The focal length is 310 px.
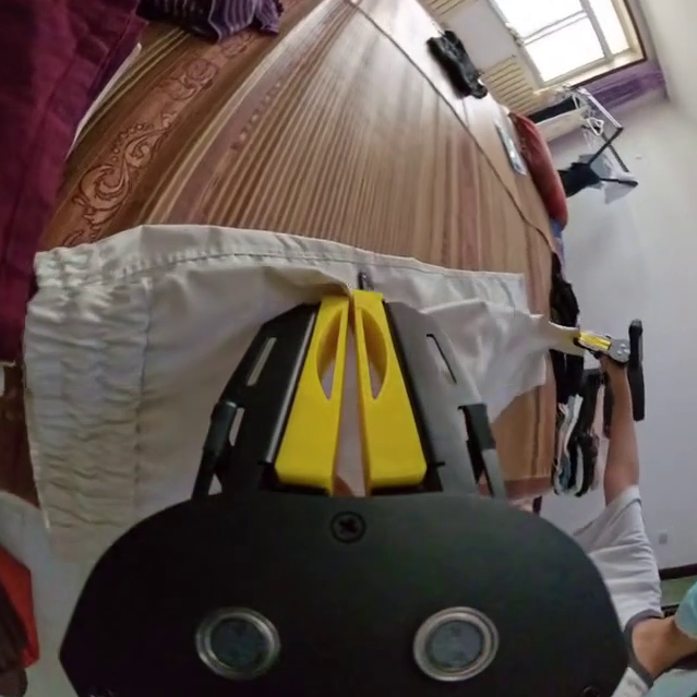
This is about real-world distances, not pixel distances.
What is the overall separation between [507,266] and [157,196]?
117.8 cm

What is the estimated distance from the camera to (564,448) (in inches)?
50.89

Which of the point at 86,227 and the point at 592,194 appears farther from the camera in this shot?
the point at 592,194

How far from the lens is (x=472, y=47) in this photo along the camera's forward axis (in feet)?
10.34

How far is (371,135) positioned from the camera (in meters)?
0.60

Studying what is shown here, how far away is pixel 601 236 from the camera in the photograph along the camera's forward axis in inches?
139.13

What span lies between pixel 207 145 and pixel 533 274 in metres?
1.51

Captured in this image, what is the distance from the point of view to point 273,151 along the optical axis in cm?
42.2

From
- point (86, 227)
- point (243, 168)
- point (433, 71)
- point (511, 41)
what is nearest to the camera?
point (86, 227)

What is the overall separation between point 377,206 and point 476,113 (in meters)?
1.27

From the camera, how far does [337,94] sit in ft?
1.76

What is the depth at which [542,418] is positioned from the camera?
1205 millimetres

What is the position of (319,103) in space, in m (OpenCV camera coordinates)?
(-0.061, -0.496, 0.497)

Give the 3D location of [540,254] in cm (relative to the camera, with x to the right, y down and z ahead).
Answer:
(107.7, -48.4, 146.6)

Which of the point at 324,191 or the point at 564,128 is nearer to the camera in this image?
the point at 324,191

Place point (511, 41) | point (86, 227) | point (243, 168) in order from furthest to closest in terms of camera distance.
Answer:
point (511, 41) > point (243, 168) > point (86, 227)

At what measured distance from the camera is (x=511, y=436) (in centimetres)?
94.4

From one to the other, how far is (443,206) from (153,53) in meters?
0.78

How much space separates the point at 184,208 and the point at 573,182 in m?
4.85

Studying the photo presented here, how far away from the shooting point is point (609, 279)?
3470 millimetres

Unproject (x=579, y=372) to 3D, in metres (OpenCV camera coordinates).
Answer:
(1.330, 0.191, 1.501)

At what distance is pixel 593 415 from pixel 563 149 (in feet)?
15.00

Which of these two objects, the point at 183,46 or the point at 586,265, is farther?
the point at 586,265
